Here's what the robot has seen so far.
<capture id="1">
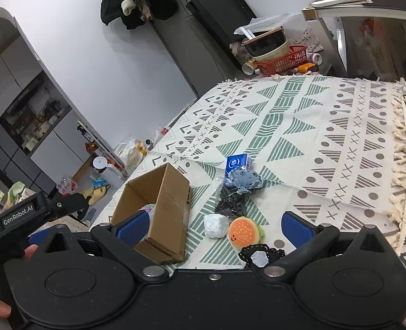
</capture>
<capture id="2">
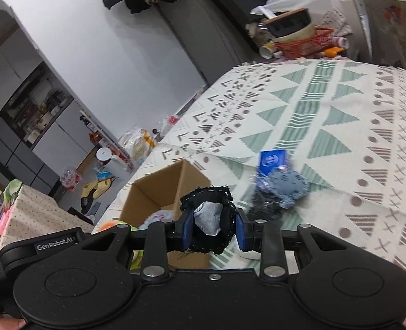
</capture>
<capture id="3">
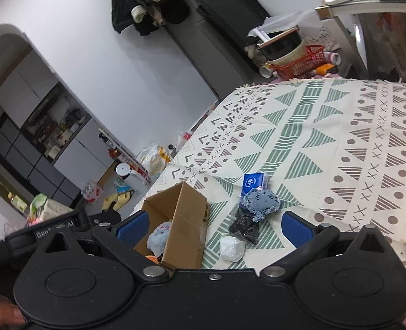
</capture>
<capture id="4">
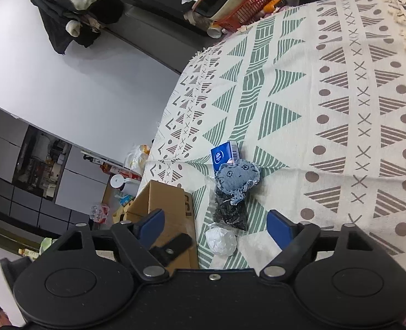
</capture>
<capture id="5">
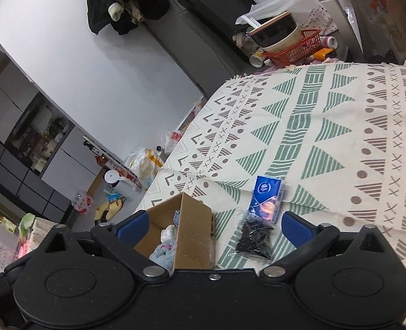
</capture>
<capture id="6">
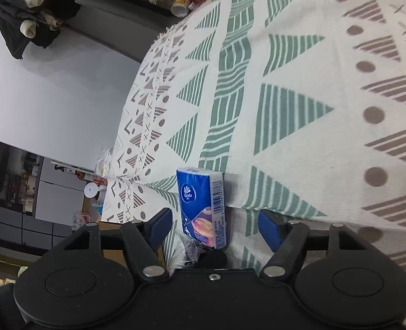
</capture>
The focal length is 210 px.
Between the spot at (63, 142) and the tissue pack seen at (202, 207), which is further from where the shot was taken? The spot at (63, 142).
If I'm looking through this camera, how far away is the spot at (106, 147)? Approx. 1.234 m.
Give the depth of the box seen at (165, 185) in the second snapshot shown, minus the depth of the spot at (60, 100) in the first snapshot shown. -1.847 m.
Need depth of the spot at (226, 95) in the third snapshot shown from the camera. Approx. 1.767 m.
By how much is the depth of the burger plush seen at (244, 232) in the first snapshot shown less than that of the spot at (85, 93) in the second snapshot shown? 0.884 m.
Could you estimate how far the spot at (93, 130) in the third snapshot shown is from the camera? Approx. 2.382 m.
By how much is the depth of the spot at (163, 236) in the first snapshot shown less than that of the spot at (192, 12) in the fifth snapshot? 0.346 m.
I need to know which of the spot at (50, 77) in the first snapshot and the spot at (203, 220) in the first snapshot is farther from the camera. The spot at (50, 77) in the first snapshot.
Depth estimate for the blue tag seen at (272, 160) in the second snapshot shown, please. Approx. 0.315 m.
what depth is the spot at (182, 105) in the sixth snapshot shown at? Approx. 0.315 m.
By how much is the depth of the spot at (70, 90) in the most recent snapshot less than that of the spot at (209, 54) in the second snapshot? 0.319 m.
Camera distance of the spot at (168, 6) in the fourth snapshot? Approx. 0.574 m.
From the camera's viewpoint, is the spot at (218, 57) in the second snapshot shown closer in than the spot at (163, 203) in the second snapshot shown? No.
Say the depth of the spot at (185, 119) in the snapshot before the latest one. Approx. 1.728 m.
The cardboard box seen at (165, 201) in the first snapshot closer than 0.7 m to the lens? Yes.
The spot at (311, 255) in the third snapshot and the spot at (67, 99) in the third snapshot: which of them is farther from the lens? The spot at (67, 99) in the third snapshot.
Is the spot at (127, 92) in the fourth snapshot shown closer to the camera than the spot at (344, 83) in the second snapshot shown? No.
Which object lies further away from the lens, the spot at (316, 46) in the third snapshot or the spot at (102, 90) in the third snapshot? The spot at (102, 90) in the third snapshot.
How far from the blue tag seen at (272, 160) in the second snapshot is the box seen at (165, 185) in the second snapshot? Approx. 0.219 m.
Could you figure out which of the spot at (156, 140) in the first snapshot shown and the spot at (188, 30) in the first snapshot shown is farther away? The spot at (156, 140) in the first snapshot shown.
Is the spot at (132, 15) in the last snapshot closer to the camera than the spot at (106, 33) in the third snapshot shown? Yes.
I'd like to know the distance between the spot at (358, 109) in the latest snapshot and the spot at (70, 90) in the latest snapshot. Approx. 1.521 m.
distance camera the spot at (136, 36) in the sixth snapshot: Approx. 1.157 m.
